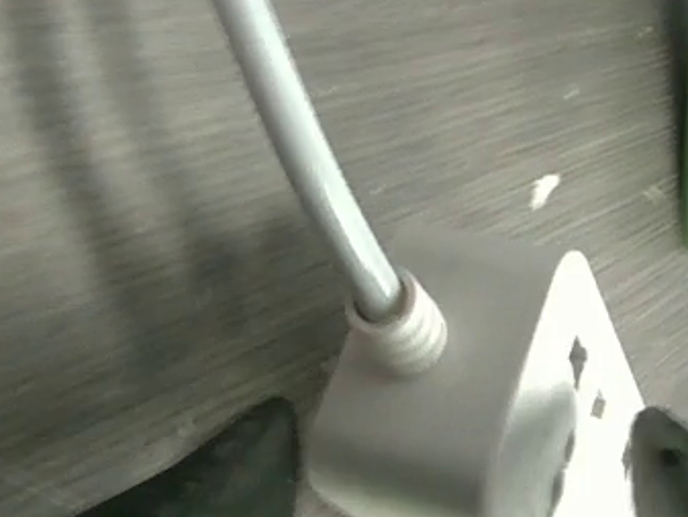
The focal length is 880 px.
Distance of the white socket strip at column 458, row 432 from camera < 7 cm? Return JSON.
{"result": false}
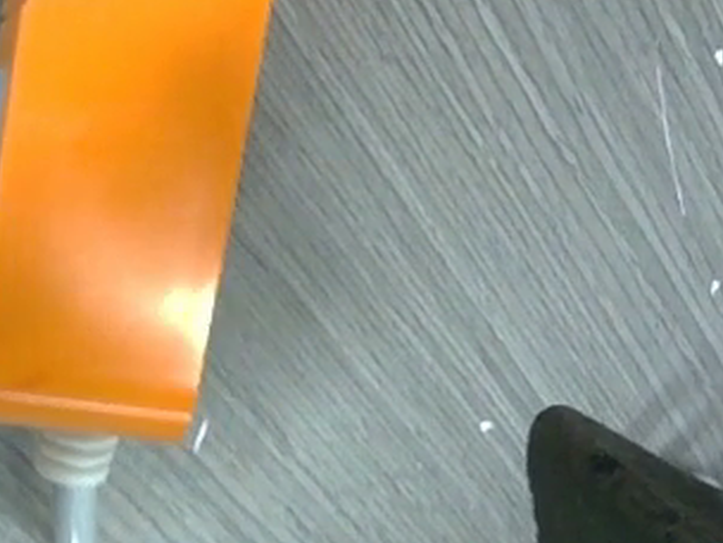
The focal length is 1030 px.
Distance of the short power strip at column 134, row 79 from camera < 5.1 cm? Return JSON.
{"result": false}
